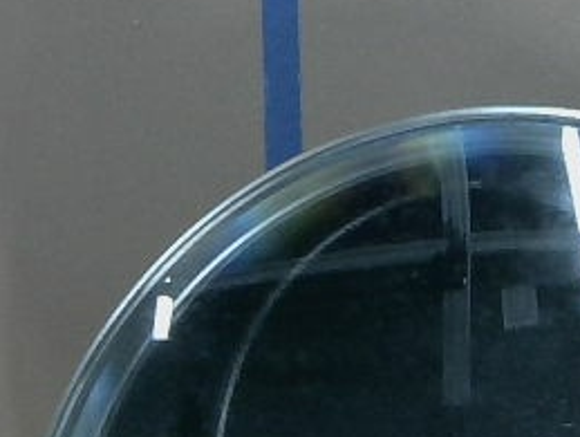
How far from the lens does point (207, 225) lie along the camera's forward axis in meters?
0.24

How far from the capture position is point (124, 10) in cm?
28.8

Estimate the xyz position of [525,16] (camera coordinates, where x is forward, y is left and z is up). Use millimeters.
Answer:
(272, -63, 54)

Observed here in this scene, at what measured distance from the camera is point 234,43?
0.28 metres

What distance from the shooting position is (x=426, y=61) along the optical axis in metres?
0.28

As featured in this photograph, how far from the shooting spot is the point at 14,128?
29.3 centimetres

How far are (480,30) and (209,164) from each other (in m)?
0.08

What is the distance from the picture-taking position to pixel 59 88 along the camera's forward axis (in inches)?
11.46

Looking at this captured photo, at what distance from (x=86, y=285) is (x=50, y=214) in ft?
0.07

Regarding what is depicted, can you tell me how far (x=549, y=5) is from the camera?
27.1 centimetres

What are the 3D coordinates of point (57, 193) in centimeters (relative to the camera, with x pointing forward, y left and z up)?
(29.1, 6.2, 0.7)

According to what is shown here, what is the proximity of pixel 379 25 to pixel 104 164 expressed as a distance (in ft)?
0.27

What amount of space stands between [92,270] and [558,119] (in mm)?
133

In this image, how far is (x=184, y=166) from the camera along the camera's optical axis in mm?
286

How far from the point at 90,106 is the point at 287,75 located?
54 millimetres

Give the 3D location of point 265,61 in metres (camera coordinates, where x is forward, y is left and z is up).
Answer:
(0.283, 0.007, 0.042)

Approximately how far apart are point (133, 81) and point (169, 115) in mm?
14

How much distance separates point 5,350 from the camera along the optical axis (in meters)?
0.29
